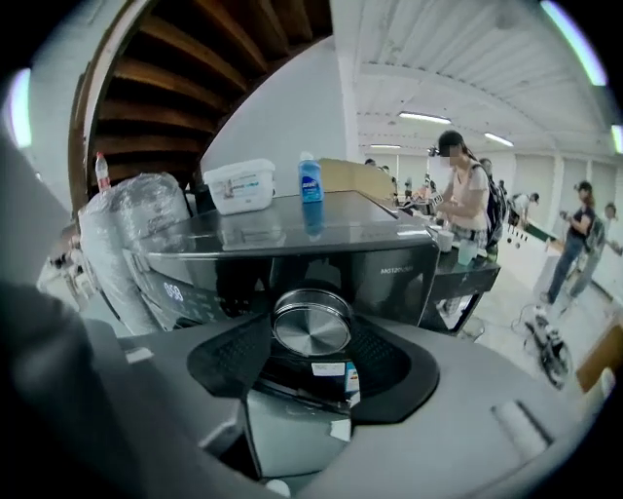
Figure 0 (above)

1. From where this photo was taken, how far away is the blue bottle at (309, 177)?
0.312 meters.
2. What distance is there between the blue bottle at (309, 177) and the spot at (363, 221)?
0.228 meters.
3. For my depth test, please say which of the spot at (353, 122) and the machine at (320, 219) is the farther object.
The spot at (353, 122).
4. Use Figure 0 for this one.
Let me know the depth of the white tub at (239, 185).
0.291 meters.
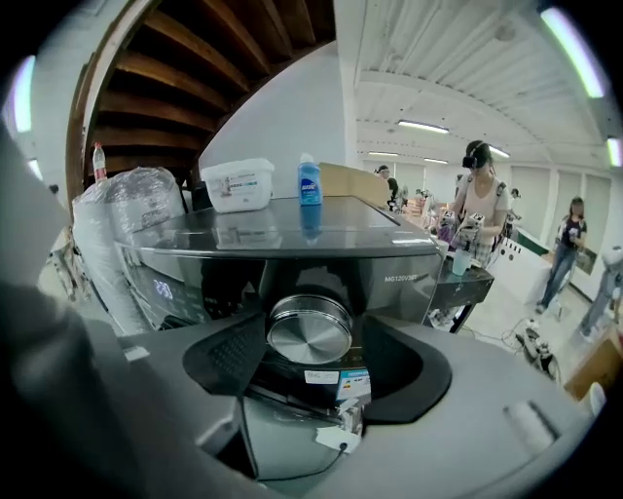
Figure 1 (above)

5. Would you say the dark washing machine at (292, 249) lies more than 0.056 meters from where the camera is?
Yep.
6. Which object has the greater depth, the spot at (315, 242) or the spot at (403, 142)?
The spot at (403, 142).
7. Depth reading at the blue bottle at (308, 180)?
0.311 meters.
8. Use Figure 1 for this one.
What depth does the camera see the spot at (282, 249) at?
0.100 meters.
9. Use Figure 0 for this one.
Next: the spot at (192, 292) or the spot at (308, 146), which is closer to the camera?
The spot at (192, 292).
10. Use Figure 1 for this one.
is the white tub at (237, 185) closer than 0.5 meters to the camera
Yep.
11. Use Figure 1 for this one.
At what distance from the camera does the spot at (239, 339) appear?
0.061 meters.
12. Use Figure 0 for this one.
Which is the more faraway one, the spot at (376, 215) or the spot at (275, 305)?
The spot at (376, 215).
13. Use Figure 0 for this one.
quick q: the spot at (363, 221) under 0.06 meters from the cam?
Nope.
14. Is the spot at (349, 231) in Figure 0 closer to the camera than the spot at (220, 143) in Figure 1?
Yep.
